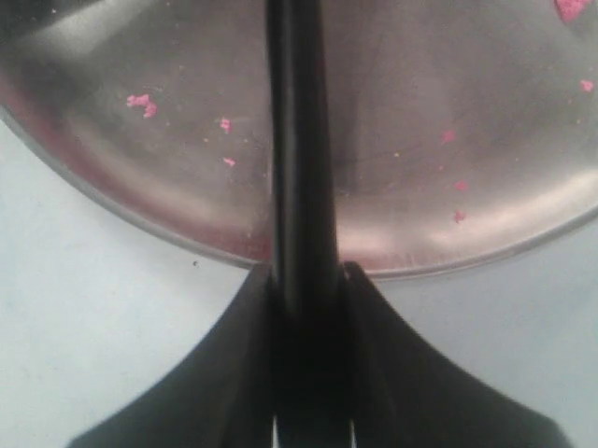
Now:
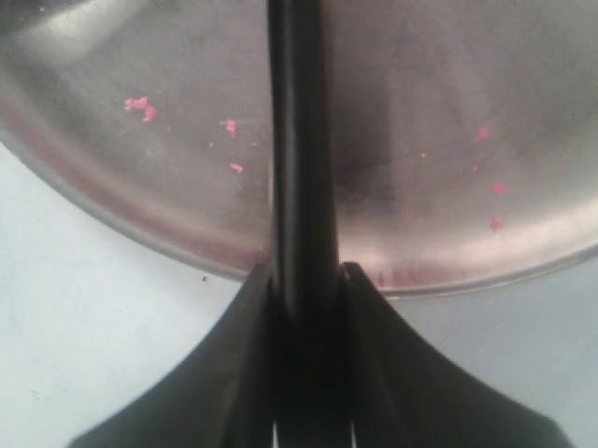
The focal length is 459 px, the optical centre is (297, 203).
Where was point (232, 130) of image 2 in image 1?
[225, 127]
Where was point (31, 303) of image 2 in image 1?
[30, 284]
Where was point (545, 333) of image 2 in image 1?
[489, 315]
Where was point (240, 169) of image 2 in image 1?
[232, 163]
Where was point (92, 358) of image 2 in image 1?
[86, 336]
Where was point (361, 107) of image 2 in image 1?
[336, 116]
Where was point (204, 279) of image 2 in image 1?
[194, 263]
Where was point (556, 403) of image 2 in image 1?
[498, 377]
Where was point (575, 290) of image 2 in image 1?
[514, 278]
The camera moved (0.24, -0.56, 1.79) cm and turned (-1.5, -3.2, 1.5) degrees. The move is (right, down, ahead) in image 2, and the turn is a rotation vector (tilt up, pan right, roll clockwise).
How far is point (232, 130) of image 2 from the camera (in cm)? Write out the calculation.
Match in image 1: (225, 127)
Lens distortion: small
Without the rotation = (225, 127) rotated by (1.5, 3.2, -1.5) degrees = (249, 117)
Shift in x = 249 - 232 = 17 px
Pixels from centre = 249 - 297 = -48 px
Depth = (focal length × move right - pixels from centre × move ahead) / shift = (459 × 0.24 - (-48) × 1.79) / 17 = (110.16 - (-85.92)) / 17 = 196.08 / 17 = 11.5 cm
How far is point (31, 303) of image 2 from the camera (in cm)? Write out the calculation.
Match in image 1: (30, 284)
Lens distortion: small
Without the rotation = (30, 284) rotated by (1.5, 3.2, -1.5) degrees = (66, 276)
Shift in x = 66 - 31 = 35 px
Pixels from centre = 66 - 297 = -231 px
Depth = (focal length × move right - pixels from centre × move ahead) / shift = (459 × 0.24 - (-231) × 1.79) / 35 = (110.16 - (-413.49)) / 35 = 523.65 / 35 = 15.0 cm
